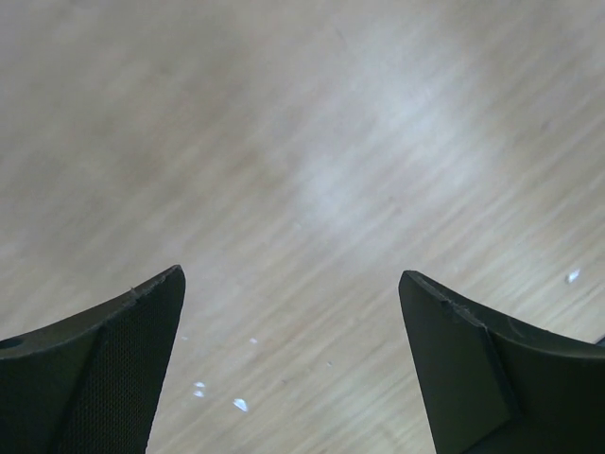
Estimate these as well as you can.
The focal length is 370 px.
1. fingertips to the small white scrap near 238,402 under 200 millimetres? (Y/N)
N.
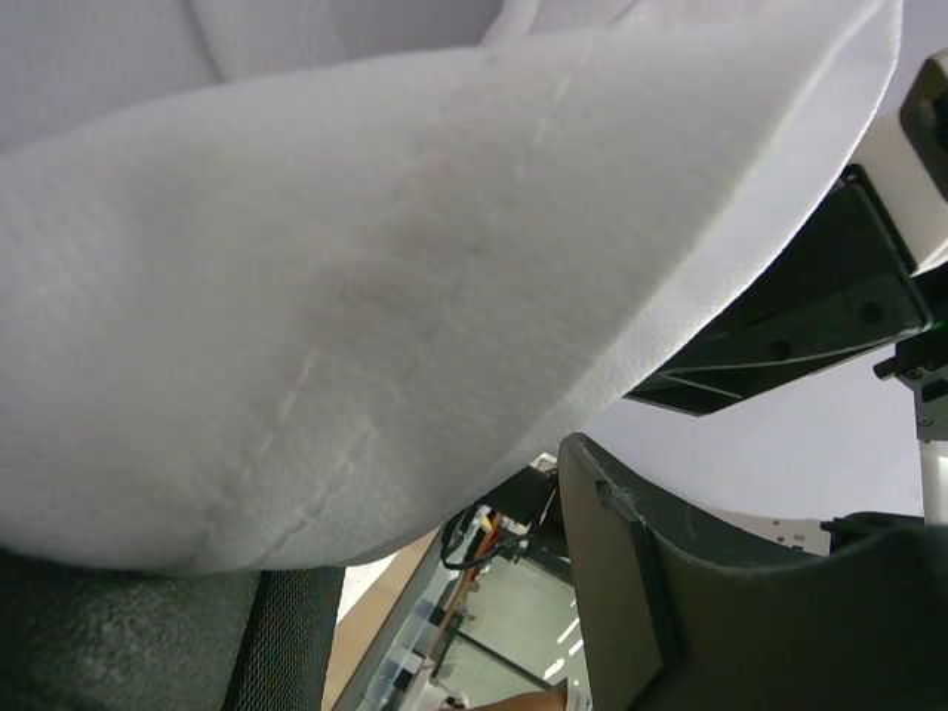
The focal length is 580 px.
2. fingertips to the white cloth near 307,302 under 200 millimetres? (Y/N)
Y.
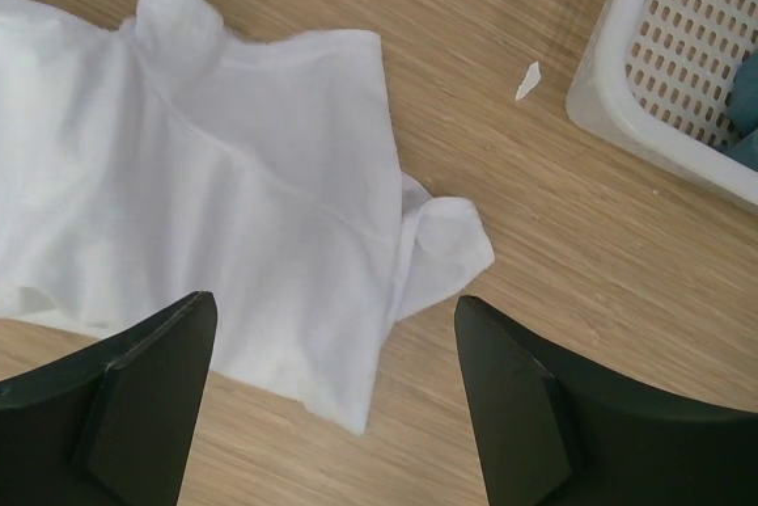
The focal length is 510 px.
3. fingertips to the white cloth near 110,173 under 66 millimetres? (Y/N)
N.
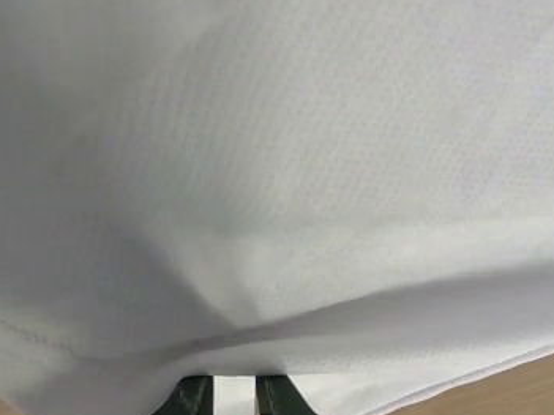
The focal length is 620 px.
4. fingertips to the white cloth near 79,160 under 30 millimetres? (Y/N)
N.
